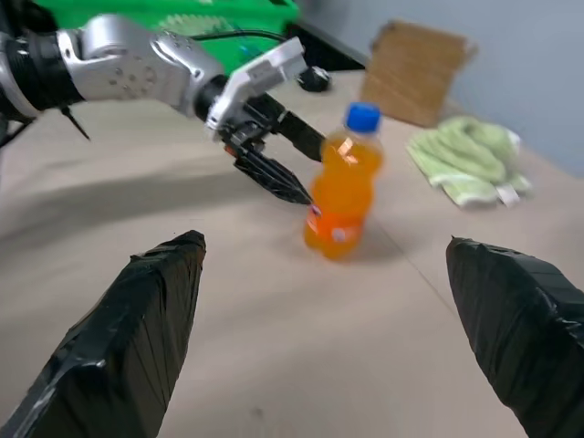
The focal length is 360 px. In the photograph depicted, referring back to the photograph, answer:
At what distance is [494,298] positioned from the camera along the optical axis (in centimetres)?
7.7

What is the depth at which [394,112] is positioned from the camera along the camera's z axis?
611 millimetres

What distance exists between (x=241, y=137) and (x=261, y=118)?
24 mm

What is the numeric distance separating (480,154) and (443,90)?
0.509 feet

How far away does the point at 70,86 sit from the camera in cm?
29.5

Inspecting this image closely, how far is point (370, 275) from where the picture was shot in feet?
1.149

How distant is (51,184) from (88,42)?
171 mm

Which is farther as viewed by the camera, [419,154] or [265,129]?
[419,154]

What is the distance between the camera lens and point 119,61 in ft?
0.957

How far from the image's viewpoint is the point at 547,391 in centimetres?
6.2

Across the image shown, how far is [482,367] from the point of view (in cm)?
8.1

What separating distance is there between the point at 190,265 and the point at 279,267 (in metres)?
0.257

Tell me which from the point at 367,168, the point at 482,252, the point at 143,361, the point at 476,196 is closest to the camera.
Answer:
the point at 143,361

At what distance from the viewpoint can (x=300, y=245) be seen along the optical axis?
36.8 cm

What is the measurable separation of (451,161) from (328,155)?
0.255 metres

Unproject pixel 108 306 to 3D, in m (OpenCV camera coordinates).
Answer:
(-0.031, 0.015, 0.062)

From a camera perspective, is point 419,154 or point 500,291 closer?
point 500,291

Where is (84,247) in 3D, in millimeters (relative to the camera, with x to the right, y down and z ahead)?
(-188, 25, 329)

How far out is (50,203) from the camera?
1.195 ft

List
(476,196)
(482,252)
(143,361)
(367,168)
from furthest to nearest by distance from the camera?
(476,196), (367,168), (482,252), (143,361)

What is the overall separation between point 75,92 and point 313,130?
0.706 feet

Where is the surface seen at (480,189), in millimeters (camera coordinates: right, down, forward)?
(243, -40, 455)

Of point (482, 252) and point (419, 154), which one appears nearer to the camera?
point (482, 252)
